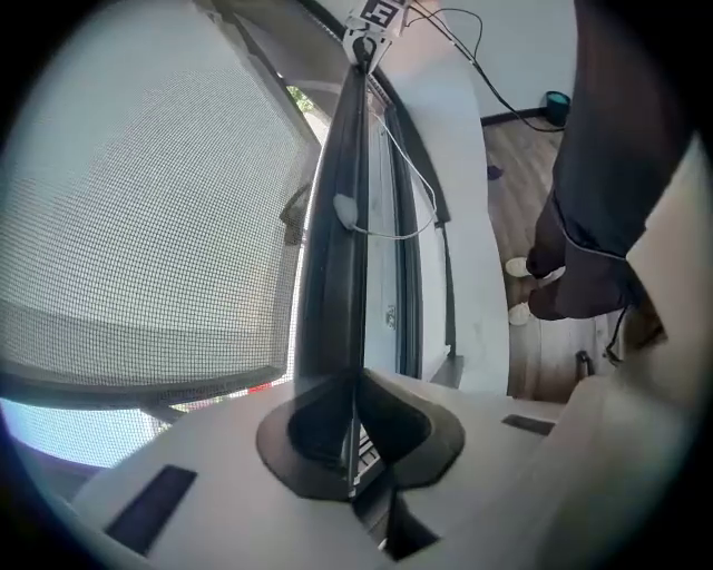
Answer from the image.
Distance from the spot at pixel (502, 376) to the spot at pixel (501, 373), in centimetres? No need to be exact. ~2 centimeters
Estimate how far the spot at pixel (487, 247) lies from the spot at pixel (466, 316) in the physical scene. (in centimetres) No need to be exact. ~44 centimeters
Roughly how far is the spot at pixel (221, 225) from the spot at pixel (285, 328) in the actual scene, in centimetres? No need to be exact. ~27 centimeters
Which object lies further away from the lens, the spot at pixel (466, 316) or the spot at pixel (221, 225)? the spot at pixel (466, 316)
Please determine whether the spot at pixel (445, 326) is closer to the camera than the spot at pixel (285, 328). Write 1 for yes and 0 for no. 0
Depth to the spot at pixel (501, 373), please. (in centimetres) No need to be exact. ~69 centimeters
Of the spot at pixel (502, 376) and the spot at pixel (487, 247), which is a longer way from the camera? the spot at pixel (487, 247)
